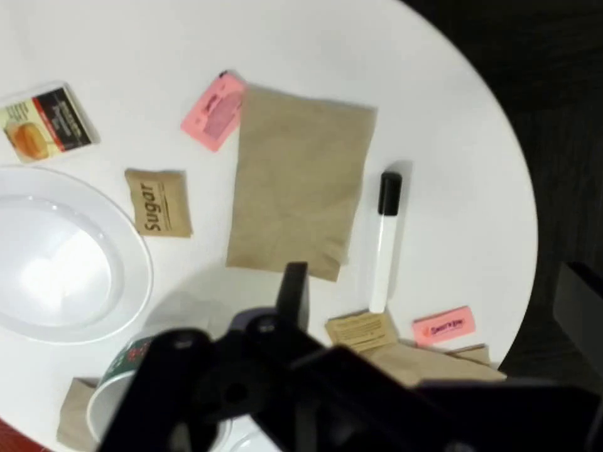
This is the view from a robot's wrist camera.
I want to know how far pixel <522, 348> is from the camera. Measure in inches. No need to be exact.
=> 54 in
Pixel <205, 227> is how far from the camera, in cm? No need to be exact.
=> 42 cm
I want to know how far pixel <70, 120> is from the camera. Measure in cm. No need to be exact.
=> 38 cm
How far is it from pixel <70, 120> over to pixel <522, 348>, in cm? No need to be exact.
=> 138 cm
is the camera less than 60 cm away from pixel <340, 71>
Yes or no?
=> yes
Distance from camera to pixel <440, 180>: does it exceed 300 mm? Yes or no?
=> yes
